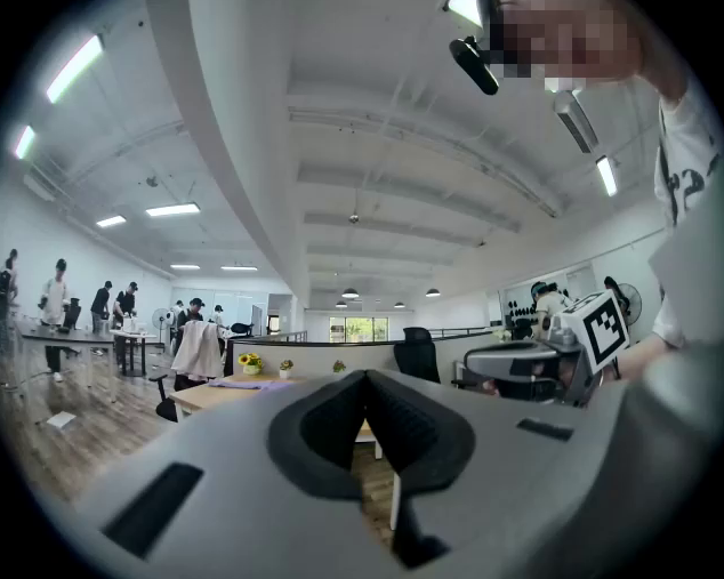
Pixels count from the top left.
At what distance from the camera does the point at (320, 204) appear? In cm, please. about 352.8 cm
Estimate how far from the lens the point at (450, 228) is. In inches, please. about 172.9 in
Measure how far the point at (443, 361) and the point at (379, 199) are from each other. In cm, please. about 319.9 cm
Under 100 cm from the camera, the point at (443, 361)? no
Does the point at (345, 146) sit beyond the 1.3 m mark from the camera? yes
